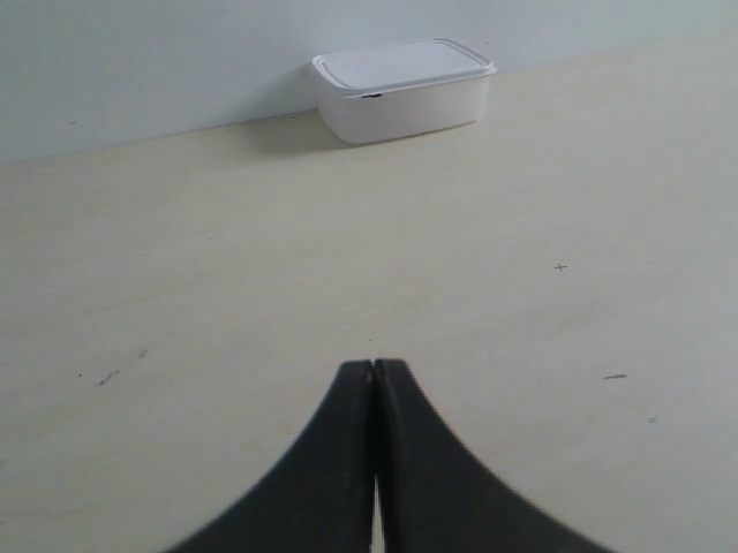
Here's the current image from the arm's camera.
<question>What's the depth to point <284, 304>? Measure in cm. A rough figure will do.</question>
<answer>It's 40 cm away.</answer>
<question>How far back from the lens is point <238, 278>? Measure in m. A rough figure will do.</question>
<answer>About 0.43 m.</answer>
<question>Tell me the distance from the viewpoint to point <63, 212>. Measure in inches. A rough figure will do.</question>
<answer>The depth is 20 in.</answer>
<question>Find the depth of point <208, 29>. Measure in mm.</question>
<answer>Its depth is about 598 mm.</answer>
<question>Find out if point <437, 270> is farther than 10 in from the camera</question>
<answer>Yes</answer>
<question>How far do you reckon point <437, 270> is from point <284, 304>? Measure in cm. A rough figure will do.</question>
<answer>Straight line: 12 cm.</answer>
